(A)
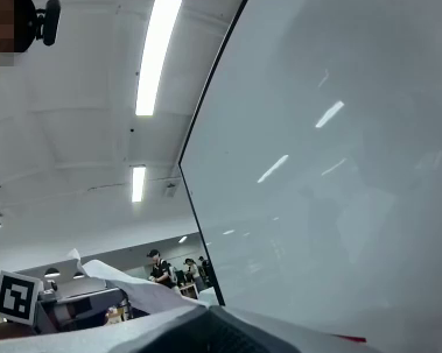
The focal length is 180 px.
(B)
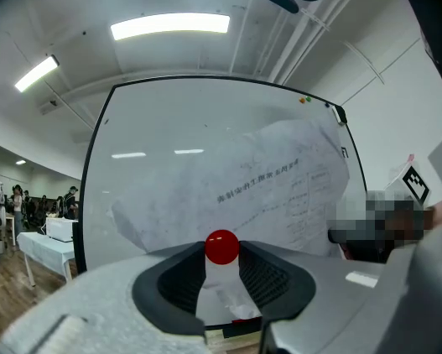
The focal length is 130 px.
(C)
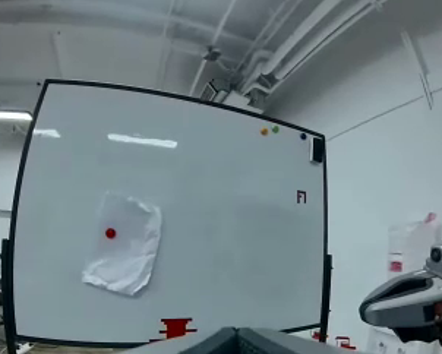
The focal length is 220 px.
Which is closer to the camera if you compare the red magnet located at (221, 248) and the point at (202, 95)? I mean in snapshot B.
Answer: The red magnet located at (221, 248) and the point at (202, 95) differ in depth, and the closer of them is the red magnet located at (221, 248).
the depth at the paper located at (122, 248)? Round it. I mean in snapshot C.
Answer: The paper located at (122, 248) lies at roughly 0.7 m from the camera.
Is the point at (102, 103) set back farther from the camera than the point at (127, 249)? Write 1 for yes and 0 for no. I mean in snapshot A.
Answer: 0
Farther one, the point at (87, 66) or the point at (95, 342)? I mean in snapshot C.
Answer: When the point at (87, 66) and the point at (95, 342) are compared by camera distance, the farther is the point at (87, 66).
